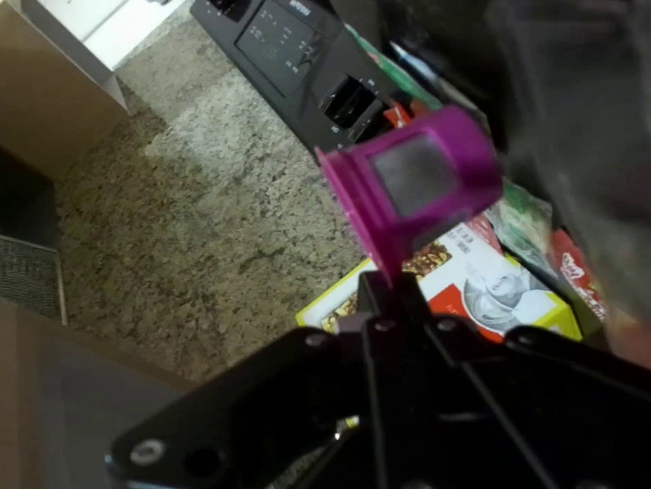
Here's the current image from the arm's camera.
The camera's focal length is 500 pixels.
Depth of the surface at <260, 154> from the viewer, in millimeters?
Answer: 752 mm
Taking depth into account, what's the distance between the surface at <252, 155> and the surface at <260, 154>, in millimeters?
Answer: 17 mm
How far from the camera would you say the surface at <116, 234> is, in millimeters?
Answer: 832 mm
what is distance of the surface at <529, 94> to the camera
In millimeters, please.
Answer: 168 mm
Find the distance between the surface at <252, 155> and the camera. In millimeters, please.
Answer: 761 mm
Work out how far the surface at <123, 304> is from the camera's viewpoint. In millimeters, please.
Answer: 731 mm
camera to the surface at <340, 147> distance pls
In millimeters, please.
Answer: 550 mm
